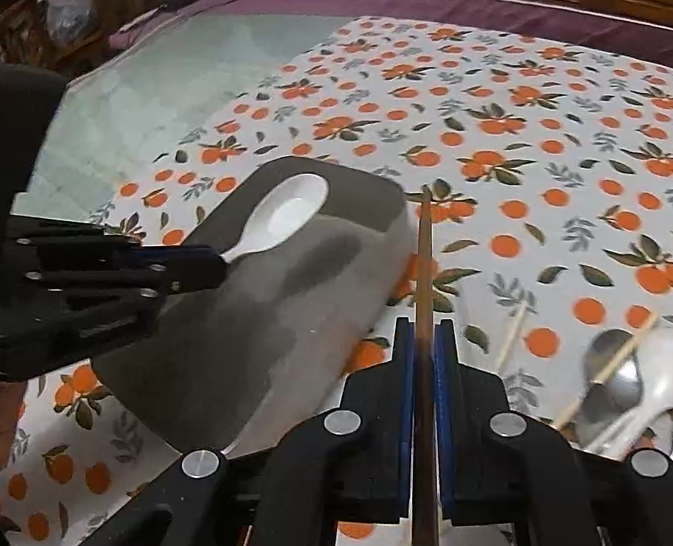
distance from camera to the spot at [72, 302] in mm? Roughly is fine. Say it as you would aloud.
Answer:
one hundred fifty-five millimetres
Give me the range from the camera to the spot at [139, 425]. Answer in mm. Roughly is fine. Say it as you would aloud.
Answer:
two hundred sixty-five millimetres
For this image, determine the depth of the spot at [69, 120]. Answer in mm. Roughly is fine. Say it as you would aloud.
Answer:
six hundred forty-seven millimetres
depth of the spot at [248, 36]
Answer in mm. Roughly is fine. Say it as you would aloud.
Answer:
seven hundred nineteen millimetres
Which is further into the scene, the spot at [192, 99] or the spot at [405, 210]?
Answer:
the spot at [192, 99]
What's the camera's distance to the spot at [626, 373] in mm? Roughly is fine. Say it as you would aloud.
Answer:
two hundred four millimetres
